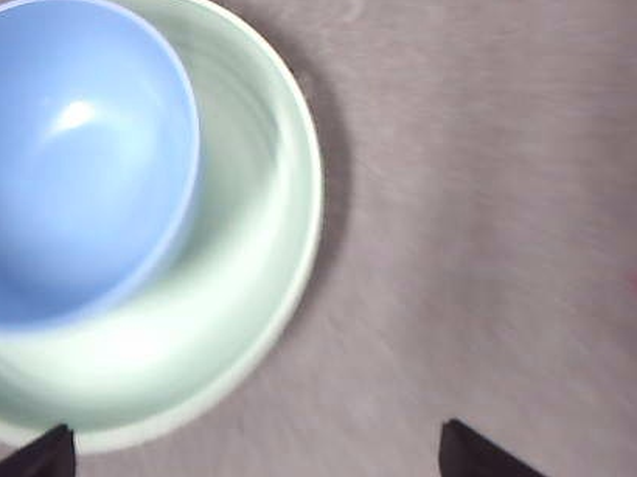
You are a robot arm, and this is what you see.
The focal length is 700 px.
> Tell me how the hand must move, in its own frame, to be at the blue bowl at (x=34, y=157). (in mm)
left by 105mm, up by 5mm, forward by 226mm
